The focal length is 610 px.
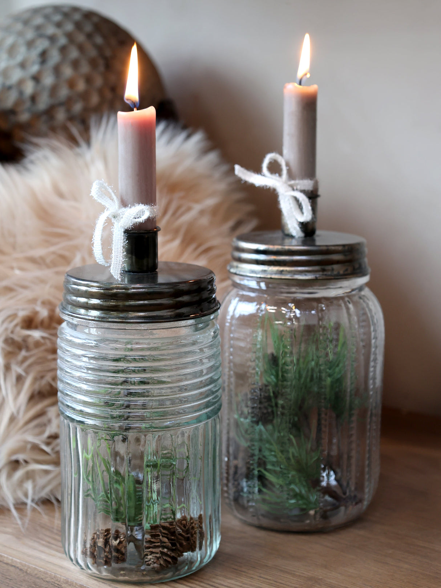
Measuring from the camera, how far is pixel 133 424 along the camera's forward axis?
436mm

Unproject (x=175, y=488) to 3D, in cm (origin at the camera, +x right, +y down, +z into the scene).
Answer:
(-3, 15, 46)

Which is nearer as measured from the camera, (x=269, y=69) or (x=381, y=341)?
(x=381, y=341)

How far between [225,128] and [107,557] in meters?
0.62

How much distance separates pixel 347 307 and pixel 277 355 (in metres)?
0.08

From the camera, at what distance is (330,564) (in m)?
0.48

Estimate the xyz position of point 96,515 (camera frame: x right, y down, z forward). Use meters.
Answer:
(-0.09, 0.17, 0.46)

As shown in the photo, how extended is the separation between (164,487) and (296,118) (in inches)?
13.1

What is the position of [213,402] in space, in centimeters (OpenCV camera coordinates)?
(-1, 9, 48)

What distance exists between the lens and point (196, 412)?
0.46 meters

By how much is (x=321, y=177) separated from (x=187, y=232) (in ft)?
0.70

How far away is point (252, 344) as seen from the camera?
0.55 meters

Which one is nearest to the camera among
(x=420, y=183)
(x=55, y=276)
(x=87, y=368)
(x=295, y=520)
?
(x=87, y=368)

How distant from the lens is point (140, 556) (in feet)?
1.47

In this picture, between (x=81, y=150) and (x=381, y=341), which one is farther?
(x=81, y=150)

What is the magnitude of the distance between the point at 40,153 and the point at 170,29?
0.30 m

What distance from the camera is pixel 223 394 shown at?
571 millimetres

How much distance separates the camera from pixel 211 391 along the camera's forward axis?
0.47m

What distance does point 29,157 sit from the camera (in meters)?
0.77

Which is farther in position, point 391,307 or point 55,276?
point 391,307

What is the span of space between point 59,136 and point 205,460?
493 mm

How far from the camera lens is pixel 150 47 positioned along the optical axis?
924mm

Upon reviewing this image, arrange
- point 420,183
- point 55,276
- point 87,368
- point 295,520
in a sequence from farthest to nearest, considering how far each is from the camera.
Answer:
point 420,183
point 55,276
point 295,520
point 87,368
